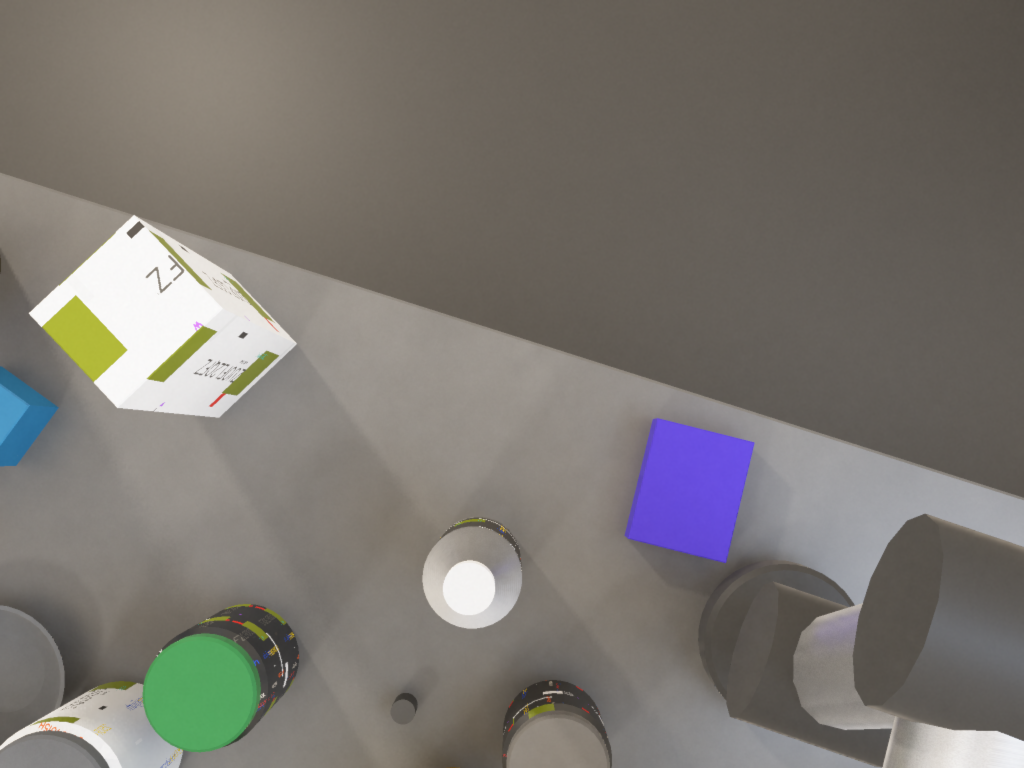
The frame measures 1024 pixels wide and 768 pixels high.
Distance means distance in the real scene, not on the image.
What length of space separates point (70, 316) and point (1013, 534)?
66.0 centimetres

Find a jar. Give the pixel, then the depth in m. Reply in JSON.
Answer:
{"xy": [220, 677], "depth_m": 0.700}

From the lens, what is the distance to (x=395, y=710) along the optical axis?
2.641 ft

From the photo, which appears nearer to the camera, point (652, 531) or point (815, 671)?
point (815, 671)

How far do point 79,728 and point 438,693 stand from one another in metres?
0.248

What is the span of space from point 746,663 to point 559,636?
0.170m

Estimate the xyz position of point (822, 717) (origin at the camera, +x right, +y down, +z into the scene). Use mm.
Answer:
(176, 189, 648)

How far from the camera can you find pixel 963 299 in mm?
1661

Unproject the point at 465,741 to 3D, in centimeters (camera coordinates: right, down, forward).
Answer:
(-3.4, 25.9, 82.6)

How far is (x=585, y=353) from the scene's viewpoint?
1.657 m

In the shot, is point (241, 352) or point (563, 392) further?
point (563, 392)

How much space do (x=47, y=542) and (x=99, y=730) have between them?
180mm

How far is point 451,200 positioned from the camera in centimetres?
167.0

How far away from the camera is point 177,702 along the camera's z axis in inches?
27.52

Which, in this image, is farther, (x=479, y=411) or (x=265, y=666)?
(x=479, y=411)

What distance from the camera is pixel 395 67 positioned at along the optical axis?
1.681 meters

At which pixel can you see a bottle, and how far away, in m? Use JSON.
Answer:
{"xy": [473, 573], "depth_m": 0.659}

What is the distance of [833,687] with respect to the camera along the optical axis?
1.971ft

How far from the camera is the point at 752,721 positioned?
67.8cm
